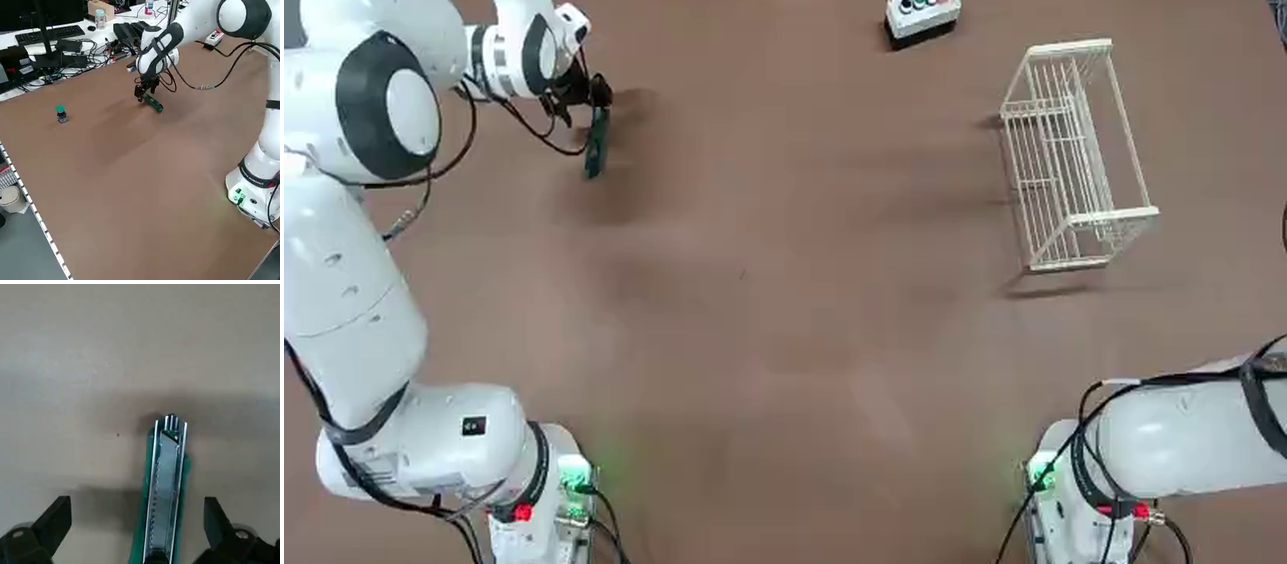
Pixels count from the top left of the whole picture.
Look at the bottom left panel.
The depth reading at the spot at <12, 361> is 15 centimeters.
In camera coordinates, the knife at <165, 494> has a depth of 15 centimeters.
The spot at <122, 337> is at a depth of 15 centimeters.
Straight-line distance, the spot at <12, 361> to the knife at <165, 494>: 14 centimeters.
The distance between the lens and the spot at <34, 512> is 17 centimeters.
